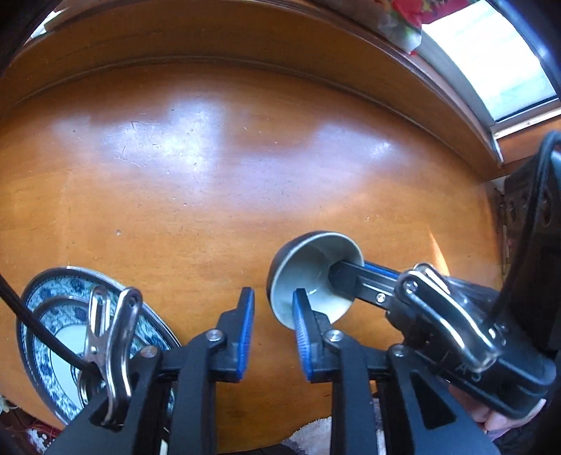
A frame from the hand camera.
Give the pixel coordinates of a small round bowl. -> (311, 276)
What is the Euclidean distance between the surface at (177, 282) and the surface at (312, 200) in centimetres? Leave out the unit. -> 11.2
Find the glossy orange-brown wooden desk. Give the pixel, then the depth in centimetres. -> (210, 181), 13.7 centimetres
